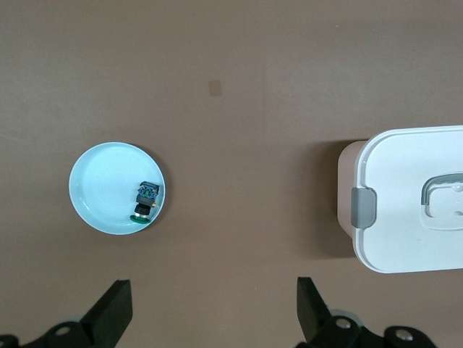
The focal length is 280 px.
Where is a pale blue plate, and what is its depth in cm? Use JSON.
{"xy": [106, 177], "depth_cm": 56.2}
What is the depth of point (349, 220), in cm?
46.5
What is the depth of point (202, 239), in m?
0.592
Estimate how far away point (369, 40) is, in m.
0.548
